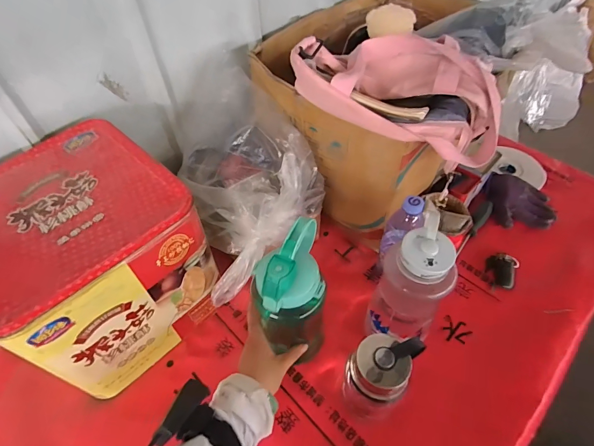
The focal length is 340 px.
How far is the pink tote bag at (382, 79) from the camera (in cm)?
51.7
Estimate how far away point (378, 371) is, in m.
0.443
